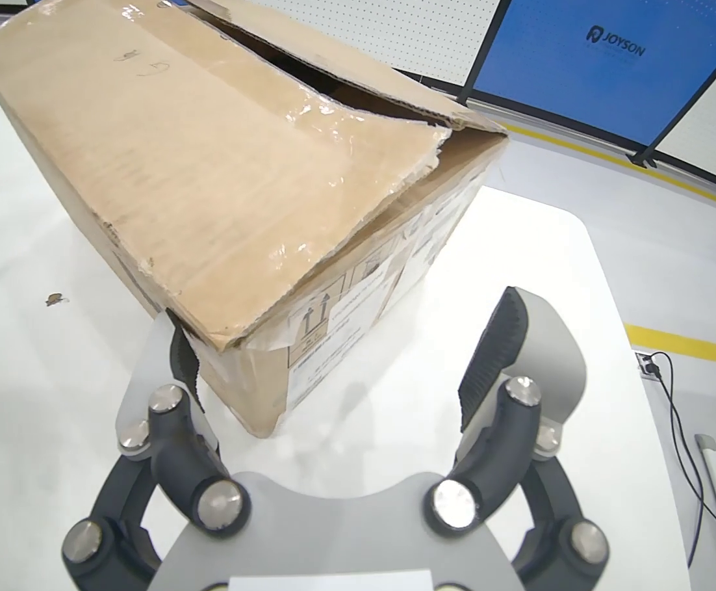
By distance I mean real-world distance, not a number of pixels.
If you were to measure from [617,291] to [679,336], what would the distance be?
300mm

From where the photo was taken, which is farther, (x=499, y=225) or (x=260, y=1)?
(x=260, y=1)

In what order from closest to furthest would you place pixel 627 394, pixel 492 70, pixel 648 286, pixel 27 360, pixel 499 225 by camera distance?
pixel 27 360
pixel 627 394
pixel 499 225
pixel 648 286
pixel 492 70

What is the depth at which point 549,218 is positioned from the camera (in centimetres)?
47.4

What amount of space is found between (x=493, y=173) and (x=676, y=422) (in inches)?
51.88

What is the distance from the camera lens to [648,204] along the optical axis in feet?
6.408

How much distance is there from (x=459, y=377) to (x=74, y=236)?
1.336 ft

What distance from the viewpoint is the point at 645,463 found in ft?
0.962

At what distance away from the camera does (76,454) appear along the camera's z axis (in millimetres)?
210

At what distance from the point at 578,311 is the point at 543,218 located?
0.160 meters

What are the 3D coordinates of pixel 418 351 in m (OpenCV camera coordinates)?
(0.055, 0.059, 0.308)

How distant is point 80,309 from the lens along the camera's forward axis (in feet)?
0.863

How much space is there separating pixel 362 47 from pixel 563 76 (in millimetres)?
1350

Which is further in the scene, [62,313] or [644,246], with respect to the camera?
[644,246]

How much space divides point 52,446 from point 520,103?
9.059 feet

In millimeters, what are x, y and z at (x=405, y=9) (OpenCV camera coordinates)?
(284, -1697, 1739)

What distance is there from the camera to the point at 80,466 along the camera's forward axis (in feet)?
0.678

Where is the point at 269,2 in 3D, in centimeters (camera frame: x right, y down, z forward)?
(-53.5, -175.4, 172.1)

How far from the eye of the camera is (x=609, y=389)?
0.330 m

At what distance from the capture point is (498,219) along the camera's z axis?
1.463ft

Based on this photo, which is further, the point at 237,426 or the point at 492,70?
the point at 492,70

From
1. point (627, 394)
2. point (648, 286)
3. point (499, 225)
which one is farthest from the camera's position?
point (648, 286)

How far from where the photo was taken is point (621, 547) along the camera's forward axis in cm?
25.0
